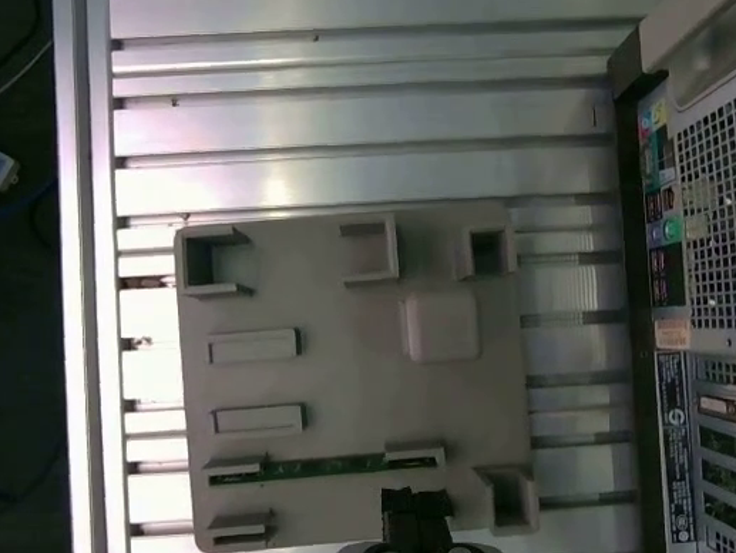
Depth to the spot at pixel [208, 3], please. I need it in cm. It's 38.3 cm away.
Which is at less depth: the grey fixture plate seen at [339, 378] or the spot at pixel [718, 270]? the spot at pixel [718, 270]
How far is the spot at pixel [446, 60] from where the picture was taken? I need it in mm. Approximately 381 mm.
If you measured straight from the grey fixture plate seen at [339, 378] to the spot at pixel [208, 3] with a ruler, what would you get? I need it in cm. Estimated: 26.3 cm.
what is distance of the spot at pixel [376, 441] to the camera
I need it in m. It's roughly 0.353 m from the lens.
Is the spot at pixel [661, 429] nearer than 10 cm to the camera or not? no
